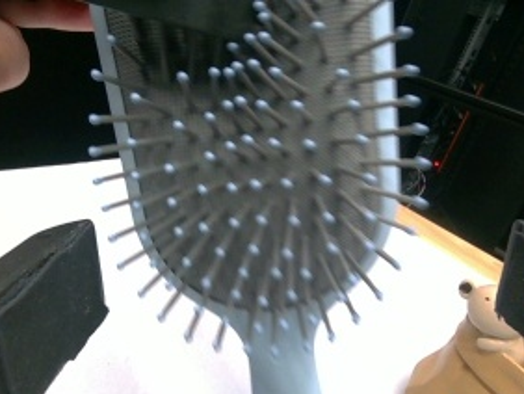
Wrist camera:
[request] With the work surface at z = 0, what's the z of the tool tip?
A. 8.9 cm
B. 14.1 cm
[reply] B
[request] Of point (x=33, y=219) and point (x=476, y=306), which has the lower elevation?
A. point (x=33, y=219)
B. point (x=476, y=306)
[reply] A
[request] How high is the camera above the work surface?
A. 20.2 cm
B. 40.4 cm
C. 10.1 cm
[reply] A
